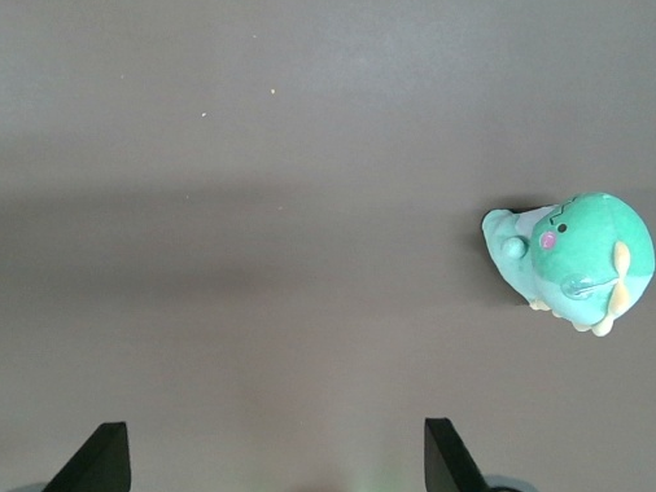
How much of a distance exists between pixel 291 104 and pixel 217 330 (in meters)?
0.297

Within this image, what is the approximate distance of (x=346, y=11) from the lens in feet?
1.773

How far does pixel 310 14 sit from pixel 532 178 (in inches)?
12.44

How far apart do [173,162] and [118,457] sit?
482 mm

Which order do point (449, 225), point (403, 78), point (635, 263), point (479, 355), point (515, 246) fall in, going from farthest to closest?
point (479, 355) > point (449, 225) > point (403, 78) > point (515, 246) > point (635, 263)

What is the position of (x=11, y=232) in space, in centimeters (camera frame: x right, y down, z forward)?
(-38.7, -1.7, 59.5)

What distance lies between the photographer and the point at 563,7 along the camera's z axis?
54.7 centimetres

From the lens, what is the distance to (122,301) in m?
0.625

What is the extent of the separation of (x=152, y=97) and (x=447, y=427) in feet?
1.725

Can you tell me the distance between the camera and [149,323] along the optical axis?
24.99 inches

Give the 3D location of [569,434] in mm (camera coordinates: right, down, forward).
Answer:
(336, 262, 703)

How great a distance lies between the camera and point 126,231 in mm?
600

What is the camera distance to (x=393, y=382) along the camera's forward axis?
26.40 inches

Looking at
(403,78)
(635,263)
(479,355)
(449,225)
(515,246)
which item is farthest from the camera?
(479,355)

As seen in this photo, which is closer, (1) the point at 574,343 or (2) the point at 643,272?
(2) the point at 643,272

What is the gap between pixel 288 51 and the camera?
55.0 cm

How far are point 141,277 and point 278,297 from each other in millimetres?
171

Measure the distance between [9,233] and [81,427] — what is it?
28.2 cm

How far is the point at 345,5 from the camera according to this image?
0.539 meters

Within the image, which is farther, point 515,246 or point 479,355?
point 479,355

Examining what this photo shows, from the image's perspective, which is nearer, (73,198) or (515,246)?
(515,246)

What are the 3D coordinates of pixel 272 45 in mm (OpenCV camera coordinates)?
(-61, -220, 548)

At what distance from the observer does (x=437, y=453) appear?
13.5 centimetres
